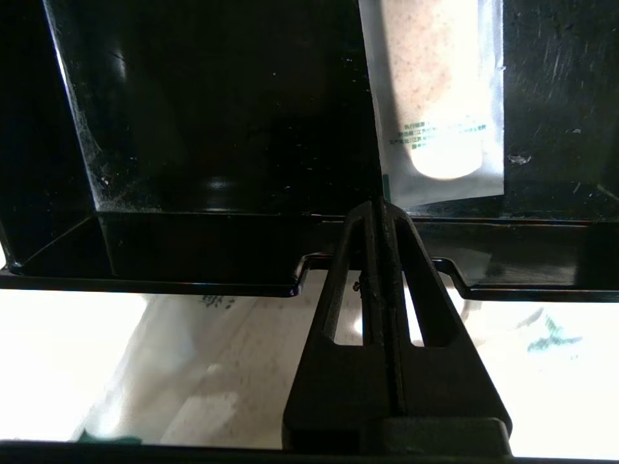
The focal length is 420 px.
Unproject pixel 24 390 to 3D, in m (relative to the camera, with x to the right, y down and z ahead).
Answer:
(-0.134, 0.075, 0.206)

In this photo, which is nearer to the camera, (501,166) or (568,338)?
(501,166)

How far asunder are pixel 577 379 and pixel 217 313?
0.536ft

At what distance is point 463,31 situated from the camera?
114 mm

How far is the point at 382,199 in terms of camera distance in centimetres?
12.9

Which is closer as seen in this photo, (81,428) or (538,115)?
(538,115)

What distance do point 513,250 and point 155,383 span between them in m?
0.17

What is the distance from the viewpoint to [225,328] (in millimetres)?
182

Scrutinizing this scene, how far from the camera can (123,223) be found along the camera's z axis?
146 millimetres

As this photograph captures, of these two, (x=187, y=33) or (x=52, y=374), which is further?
(x=52, y=374)

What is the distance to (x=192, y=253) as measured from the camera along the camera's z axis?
0.417ft

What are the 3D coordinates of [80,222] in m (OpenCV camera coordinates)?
(-0.076, -0.003, 0.145)

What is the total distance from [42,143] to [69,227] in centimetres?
2.7

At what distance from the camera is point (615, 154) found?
0.409 ft

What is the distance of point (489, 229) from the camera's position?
0.13 meters

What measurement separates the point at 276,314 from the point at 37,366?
0.12 m

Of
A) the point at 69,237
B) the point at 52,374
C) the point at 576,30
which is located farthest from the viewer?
the point at 52,374

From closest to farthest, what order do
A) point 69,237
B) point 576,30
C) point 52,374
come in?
1. point 576,30
2. point 69,237
3. point 52,374

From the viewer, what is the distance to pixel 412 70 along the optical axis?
0.12 m

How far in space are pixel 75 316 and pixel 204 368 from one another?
0.06 m

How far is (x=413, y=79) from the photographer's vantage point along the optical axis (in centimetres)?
12.0

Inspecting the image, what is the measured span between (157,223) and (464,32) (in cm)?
11.3

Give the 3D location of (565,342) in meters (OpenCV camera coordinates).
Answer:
(0.102, 0.044, 0.158)
